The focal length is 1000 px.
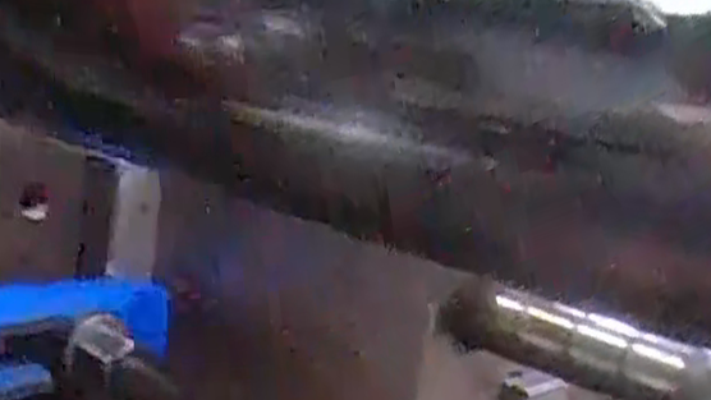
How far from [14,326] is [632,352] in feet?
0.758

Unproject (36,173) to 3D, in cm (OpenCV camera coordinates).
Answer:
(-12.9, -1.1, 40.0)

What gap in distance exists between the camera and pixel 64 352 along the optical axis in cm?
39.1

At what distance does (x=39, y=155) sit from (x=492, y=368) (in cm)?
19.7

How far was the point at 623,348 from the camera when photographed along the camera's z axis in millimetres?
327

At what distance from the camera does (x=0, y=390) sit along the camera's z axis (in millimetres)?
404

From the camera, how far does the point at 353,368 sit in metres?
0.401

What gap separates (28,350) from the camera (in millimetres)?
391

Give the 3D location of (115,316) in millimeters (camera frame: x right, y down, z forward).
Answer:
(-98, 48, 405)

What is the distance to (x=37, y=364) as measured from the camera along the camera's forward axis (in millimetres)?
395

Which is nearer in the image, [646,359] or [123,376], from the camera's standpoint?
[646,359]

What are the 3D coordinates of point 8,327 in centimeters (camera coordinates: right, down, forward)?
(-13.6, 5.0, 38.7)

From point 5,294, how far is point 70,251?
0.067m

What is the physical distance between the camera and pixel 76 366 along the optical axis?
39.4 centimetres

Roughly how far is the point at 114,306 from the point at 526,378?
0.169 metres

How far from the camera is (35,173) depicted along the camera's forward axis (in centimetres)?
40.0

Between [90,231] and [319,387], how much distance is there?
0.122 meters

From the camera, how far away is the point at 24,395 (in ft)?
1.327

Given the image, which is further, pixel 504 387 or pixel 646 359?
pixel 504 387

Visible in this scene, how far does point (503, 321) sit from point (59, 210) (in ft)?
0.640
